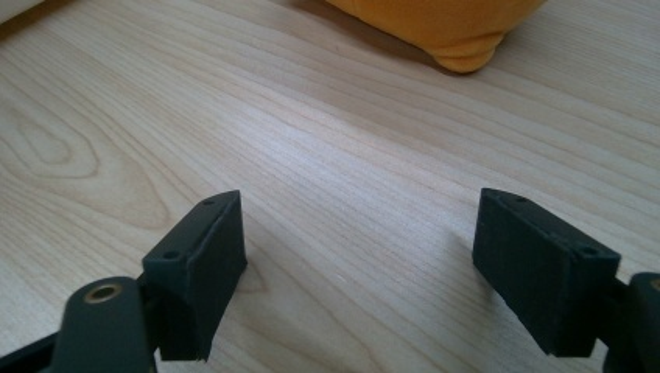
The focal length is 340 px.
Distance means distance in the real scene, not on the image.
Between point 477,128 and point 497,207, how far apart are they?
6.1 centimetres

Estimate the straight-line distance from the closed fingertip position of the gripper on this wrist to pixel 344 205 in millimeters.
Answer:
4

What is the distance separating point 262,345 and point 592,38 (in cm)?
19.2

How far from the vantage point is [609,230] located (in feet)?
0.36

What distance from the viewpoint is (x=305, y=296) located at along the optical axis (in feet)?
0.33

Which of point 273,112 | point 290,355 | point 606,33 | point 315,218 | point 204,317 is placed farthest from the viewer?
point 606,33

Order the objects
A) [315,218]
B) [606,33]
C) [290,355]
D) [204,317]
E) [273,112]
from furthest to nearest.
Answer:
[606,33]
[273,112]
[315,218]
[290,355]
[204,317]

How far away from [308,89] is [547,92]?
9.9 centimetres

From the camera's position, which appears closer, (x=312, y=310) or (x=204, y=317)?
(x=204, y=317)

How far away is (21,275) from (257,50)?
120 millimetres

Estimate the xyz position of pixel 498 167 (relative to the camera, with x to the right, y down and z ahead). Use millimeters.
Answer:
(61, -7, 122)

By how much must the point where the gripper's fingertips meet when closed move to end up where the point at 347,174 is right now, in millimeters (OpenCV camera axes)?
(-2, -11, 8)

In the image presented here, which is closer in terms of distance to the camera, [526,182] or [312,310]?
[312,310]

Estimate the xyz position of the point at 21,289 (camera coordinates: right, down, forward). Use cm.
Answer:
(-9.2, 3.1, 10.1)

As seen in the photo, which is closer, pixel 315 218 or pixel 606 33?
pixel 315 218

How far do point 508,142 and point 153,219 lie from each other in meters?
0.13

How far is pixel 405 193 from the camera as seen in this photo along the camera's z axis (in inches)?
4.58

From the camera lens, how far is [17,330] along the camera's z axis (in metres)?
0.10

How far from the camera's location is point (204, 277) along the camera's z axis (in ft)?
0.21

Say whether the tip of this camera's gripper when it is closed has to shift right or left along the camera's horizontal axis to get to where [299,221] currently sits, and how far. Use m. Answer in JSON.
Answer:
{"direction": "left", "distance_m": 0.019}

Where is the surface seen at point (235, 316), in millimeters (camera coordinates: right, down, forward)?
(-27, 37, 97)

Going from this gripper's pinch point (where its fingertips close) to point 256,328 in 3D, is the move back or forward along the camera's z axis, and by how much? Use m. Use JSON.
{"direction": "back", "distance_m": 0.017}

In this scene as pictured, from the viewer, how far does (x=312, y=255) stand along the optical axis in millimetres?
106

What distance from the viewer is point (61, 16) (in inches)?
6.62

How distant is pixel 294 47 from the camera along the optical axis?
0.15m

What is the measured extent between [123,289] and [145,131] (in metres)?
0.09

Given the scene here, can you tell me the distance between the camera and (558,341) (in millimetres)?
62
